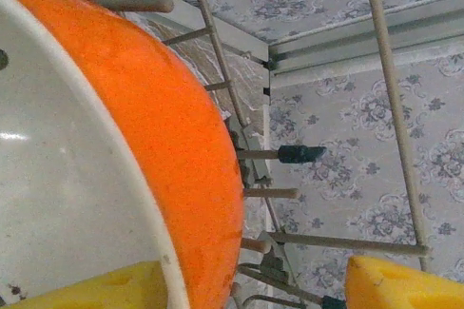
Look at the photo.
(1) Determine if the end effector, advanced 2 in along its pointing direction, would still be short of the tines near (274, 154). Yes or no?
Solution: Yes
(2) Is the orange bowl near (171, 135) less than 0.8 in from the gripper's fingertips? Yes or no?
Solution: No
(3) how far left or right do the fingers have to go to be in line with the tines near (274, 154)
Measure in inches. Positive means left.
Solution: -0.4
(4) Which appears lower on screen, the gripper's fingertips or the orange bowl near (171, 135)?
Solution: The gripper's fingertips
